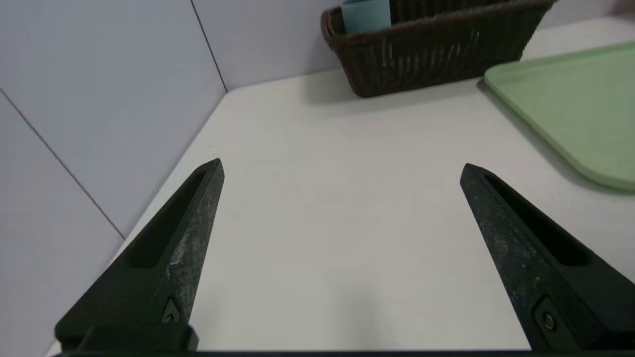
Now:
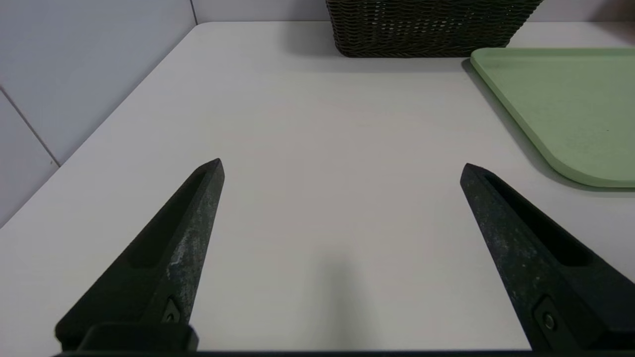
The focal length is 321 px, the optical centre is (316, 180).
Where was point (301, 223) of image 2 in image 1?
[334, 263]
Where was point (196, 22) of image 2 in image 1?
[226, 90]
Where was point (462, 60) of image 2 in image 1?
[477, 81]
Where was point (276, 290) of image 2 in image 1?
[315, 331]
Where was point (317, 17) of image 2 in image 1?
[331, 66]
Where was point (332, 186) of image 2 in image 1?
[360, 224]
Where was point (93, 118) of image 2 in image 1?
[148, 190]
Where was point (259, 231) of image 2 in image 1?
[296, 276]
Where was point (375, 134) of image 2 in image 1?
[397, 167]
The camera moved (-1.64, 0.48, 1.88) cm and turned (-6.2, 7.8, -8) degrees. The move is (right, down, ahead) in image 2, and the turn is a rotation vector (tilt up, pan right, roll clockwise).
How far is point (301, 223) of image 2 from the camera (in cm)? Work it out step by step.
In image 1: (334, 263)
Lens distortion: small
Corrected for the turn = (334, 263) rotated by (6.2, -7.8, 8) degrees = (281, 226)
Disparity in x = 281 - 301 = -20 px
Pixels from centre = 281 - 316 = -35 px
Depth = (focal length * move right - pixels from centre * move ahead) / disparity = (321 * (-1.64) - (-35) * 1.88) / (-20) = (-526.44 - (-65.8)) / (-20) = -460.64 / (-20) = 23.0 cm
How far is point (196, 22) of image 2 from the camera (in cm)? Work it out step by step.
In image 1: (226, 90)
Lens distortion: small
Corrected for the turn = (226, 90) rotated by (6.2, -7.8, 8) degrees = (189, 30)
Disparity in y = 30 - 22 = 8 px, too small to triangulate
Estimated depth: about 57.8 cm
